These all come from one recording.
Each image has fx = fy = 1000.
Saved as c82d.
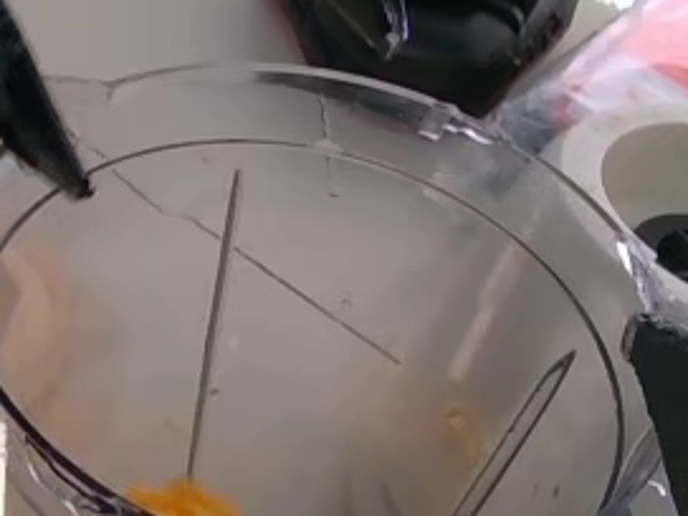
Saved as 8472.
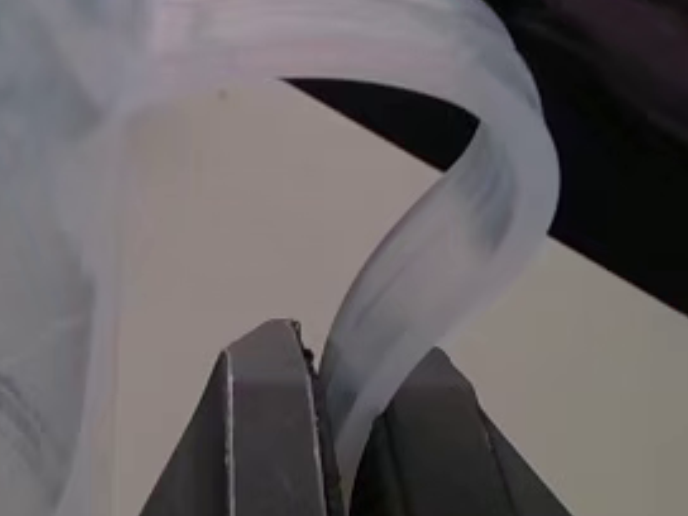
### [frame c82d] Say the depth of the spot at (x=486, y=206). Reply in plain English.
Maybe 22.4 centimetres.

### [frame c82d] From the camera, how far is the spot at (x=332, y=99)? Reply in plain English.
It's about 21.4 centimetres away.

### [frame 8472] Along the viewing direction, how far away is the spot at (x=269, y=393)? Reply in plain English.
Looks like 7.5 centimetres.

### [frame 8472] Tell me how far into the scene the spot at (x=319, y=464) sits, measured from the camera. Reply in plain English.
Roughly 7.0 centimetres.

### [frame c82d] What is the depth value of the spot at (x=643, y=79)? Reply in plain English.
The spot at (x=643, y=79) sits about 50.9 centimetres away.

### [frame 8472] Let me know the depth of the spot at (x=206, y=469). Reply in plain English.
I'd estimate 6.9 centimetres.

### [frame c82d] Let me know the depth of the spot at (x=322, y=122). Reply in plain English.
21.9 centimetres or so.

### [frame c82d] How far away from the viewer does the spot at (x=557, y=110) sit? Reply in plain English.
I'd say 49.1 centimetres.

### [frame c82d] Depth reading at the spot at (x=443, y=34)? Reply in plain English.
Somewhere near 56.3 centimetres.

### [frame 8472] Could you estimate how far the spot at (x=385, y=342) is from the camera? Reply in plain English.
Maybe 7.6 centimetres.

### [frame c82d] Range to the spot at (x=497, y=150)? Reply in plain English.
Roughly 21.8 centimetres.

